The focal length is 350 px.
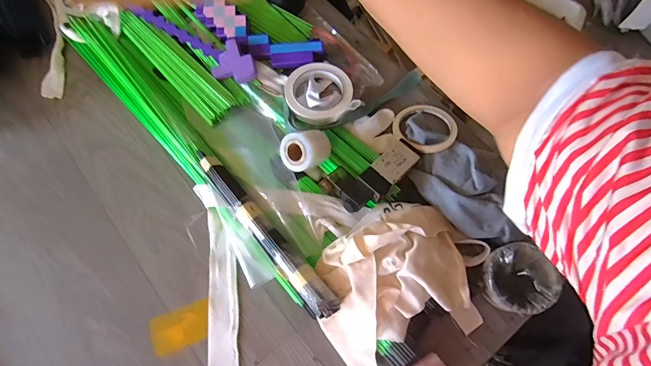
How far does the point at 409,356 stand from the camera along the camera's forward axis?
1.352 ft

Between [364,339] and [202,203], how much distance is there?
301 mm

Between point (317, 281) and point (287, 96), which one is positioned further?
point (287, 96)

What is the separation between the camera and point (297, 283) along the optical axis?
1.389ft

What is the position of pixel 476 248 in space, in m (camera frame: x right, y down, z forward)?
(0.208, 0.091, 0.487)

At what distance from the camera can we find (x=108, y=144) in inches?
22.72

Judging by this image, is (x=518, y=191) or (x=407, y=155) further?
(x=407, y=155)

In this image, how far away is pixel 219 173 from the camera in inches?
19.08

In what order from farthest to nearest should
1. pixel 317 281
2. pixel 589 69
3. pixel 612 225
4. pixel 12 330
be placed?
pixel 12 330 → pixel 317 281 → pixel 589 69 → pixel 612 225

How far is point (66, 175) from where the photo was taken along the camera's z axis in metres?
0.56

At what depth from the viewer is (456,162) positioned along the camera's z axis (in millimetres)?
492

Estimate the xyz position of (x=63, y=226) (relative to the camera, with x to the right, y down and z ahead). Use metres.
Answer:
(-0.392, 0.065, 0.526)

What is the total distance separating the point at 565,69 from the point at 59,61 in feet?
2.47

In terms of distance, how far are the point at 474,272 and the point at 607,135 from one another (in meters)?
0.32

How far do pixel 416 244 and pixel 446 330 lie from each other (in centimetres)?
12.7

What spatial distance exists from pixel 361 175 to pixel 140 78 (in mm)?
389

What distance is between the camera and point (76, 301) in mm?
496

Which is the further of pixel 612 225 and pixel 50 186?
pixel 50 186

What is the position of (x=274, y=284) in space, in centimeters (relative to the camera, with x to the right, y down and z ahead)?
(-7.1, 14.1, 48.7)

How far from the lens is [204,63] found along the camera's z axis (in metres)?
0.57

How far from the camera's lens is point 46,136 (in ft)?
1.91

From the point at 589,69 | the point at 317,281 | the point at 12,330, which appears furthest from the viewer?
the point at 12,330

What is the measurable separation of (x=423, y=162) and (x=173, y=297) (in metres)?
0.40
